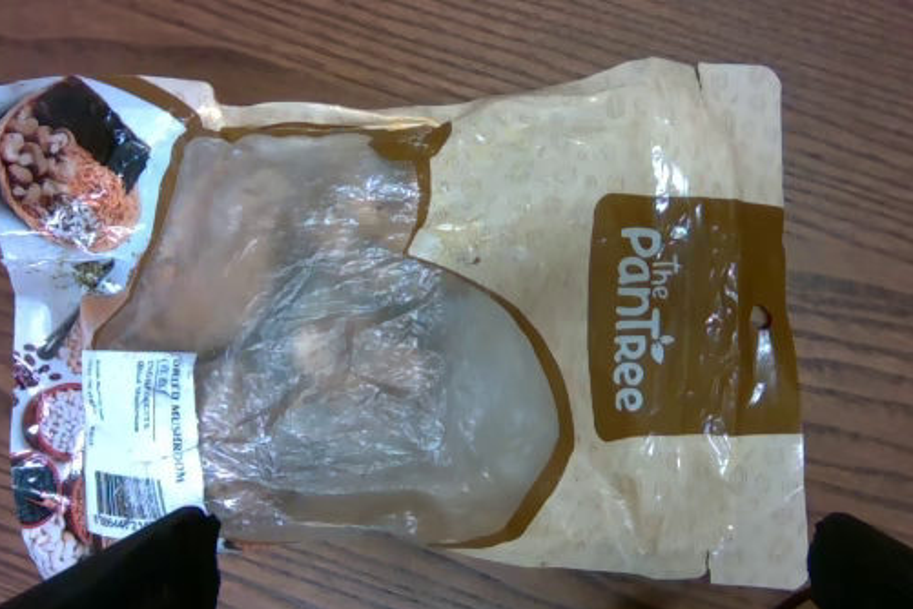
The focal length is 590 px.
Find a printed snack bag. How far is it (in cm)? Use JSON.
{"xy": [410, 321], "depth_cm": 15.0}
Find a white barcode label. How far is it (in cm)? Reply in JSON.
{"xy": [143, 465], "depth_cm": 15.1}
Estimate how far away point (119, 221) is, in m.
0.159
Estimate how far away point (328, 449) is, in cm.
15.0
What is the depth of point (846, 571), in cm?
8.5
